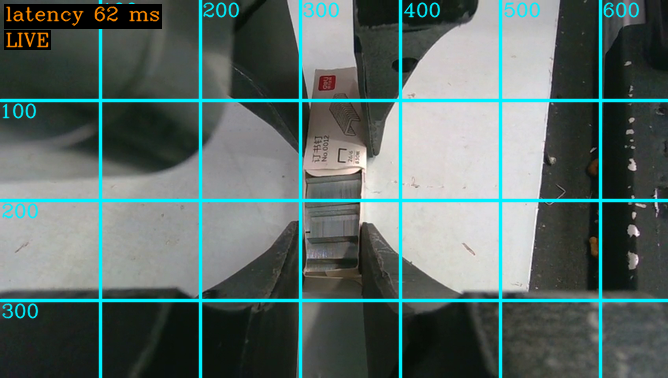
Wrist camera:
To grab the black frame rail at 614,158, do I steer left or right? From what I can see, right.
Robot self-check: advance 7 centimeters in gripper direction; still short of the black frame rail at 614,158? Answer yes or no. no
